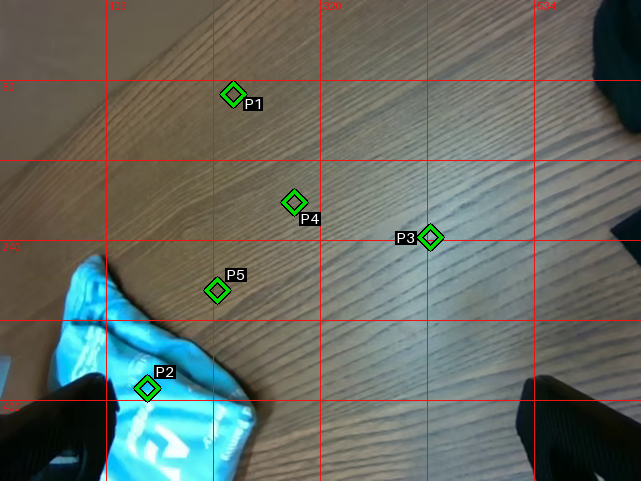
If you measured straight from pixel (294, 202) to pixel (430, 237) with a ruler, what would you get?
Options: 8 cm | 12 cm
12 cm
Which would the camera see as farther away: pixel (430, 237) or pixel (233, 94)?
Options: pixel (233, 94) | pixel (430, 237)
pixel (233, 94)
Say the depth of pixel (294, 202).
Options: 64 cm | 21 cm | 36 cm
36 cm
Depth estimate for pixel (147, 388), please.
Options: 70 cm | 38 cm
38 cm
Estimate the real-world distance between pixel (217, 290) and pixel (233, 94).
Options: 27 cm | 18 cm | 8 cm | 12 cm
18 cm
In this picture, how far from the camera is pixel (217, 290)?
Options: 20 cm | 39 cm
39 cm
